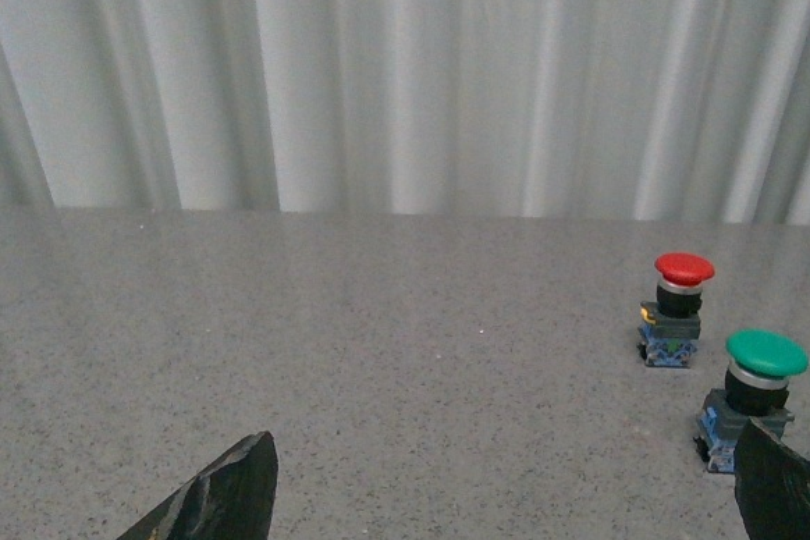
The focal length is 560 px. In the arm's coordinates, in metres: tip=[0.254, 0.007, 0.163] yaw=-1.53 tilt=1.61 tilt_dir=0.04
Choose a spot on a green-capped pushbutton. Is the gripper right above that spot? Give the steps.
Green-capped pushbutton: at (766, 354)
Going straight down, the gripper lands: below the picture
Gap right in the picture ~ 0.155 m
Gap up in the picture ~ 0.158 m
Picture right, in the arm's axes = (cos(yaw), sin(yaw)) = (cos(-1.53), sin(-1.53)) = (0.041, -0.999)
Picture up, in the arm's axes = (-sin(yaw), cos(yaw)) = (0.999, 0.041)
Move = gap right * picture right + gap up * picture up = 0.155 * (0.041, -0.999) + 0.158 * (0.999, 0.041) = (0.164, -0.148) m
Target = tip + move = (0.254, 0.007) + (0.164, -0.148) = (0.418, -0.141) m
Length of the move = sqrt(0.164**2 + (-0.148)**2) = 0.221 m
Lined up (within 0.02 m)? 0.221 >= 0.02, so no
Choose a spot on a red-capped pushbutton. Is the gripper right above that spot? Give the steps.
Red-capped pushbutton: at (685, 270)
Going straight down, the gripper lands: below the picture
Gap right in the picture ~ 0.152 m
Gap up in the picture ~ 0.259 m
Picture right, in the arm's axes = (cos(yaw), sin(yaw)) = (cos(-1.53), sin(-1.53)) = (0.041, -0.999)
Picture up, in the arm's axes = (-sin(yaw), cos(yaw)) = (0.999, 0.041)
Move = gap right * picture right + gap up * picture up = 0.152 * (0.041, -0.999) + 0.259 * (0.999, 0.041) = (0.265, -0.141) m
Target = tip + move = (0.254, 0.007) + (0.265, -0.141) = (0.519, -0.134) m
Length of the move = sqrt(0.265**2 + (-0.141)**2) = 0.300 m
Lined up (within 0.02 m)? 0.300 >= 0.02, so no
